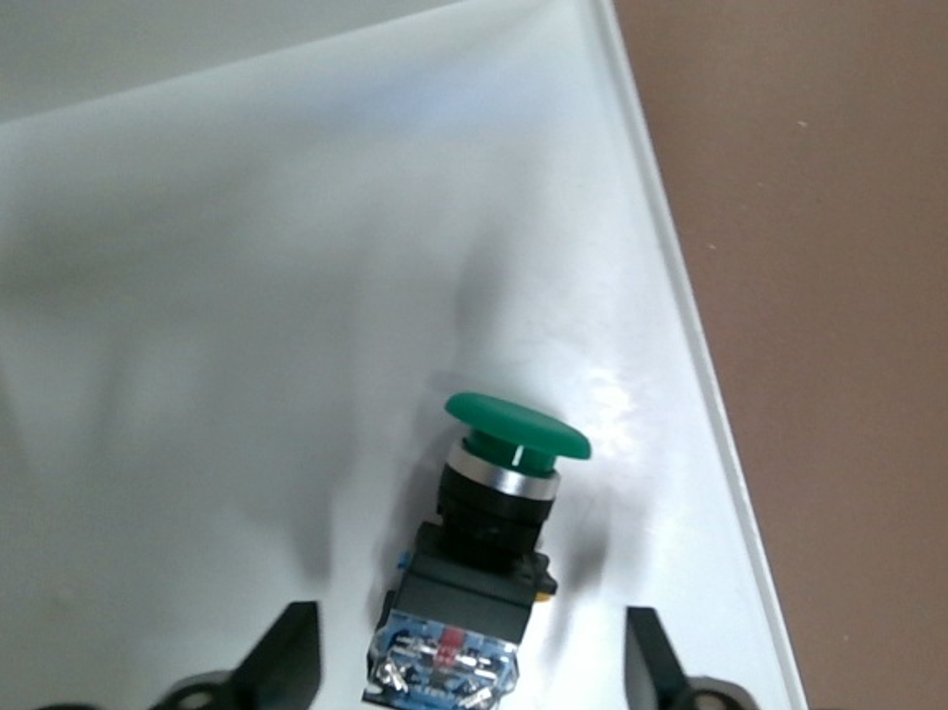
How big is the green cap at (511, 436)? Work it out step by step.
Real span ~ 3.3 cm
Edges: (454, 417), (578, 458)
Span in pixels = sqrt((578 - 454)**2 + (458 - 417)**2) = 131 px
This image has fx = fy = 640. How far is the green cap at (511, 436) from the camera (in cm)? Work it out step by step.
Distance from the camera = focal length * real span / span in pixels = 640 * 3.3 / 131 = 16.1 cm
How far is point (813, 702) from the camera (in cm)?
26.7
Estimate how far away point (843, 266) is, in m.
0.257
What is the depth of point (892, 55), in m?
0.254
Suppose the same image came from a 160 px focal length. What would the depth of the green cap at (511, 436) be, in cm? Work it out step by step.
Distance from the camera = focal length * real span / span in pixels = 160 * 3.3 / 131 = 4.0 cm
